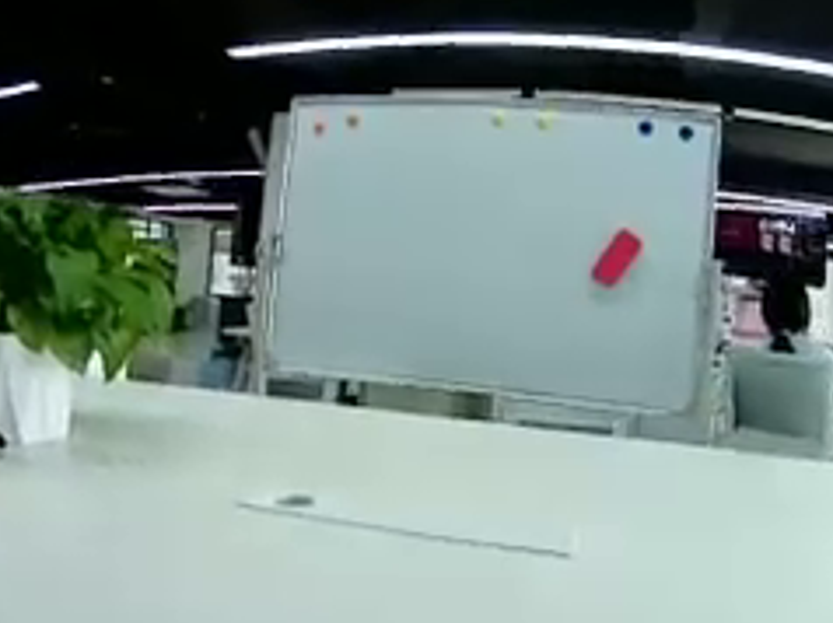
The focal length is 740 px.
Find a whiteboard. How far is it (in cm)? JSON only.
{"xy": [442, 229], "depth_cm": 143.8}
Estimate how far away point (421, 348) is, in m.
1.48
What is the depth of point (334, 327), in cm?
151.5
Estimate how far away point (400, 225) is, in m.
1.46
